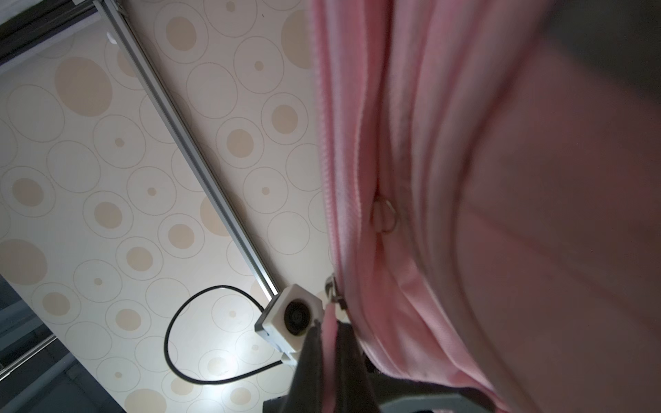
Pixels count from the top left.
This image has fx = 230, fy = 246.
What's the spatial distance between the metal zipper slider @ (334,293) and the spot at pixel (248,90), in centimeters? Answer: 52.1 centimetres.
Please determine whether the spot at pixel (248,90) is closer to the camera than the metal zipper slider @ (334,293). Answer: No.
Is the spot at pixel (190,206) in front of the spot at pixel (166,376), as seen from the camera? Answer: Yes.
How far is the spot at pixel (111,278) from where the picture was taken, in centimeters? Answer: 55.2 centimetres.
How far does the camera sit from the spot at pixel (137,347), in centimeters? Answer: 59.1 centimetres.
